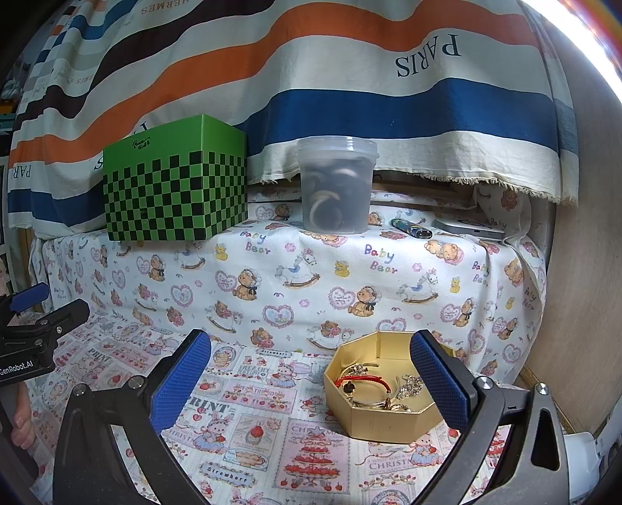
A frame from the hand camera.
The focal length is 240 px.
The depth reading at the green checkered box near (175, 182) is 8.2 in.
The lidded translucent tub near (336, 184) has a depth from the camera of 9.3 in.
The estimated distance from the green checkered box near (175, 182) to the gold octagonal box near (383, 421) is 11.3 in.
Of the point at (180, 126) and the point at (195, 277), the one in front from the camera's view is the point at (180, 126).
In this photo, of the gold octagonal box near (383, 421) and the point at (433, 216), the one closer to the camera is the gold octagonal box near (383, 421).
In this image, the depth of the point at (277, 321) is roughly 10.5 in.
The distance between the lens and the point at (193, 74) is 9.4 in.
